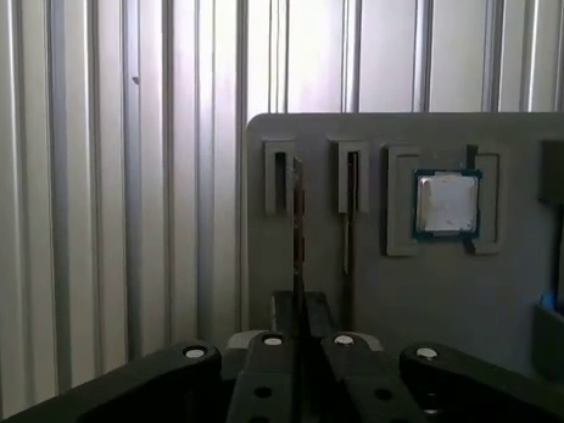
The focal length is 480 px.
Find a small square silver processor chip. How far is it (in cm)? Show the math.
Position in the image: (447, 194)
Opposite edges: (446, 235), (447, 173)
Size in the image = √((447 - 446)² + (235 - 173)²) = 62 px
Physical size ≈ 3.3 cm
Distance = focal length × physical size / size in the image = 480 × 3.3 / 62 = 25.5 cm
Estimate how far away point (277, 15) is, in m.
0.26
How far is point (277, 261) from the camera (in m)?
0.26
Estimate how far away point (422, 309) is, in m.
0.26
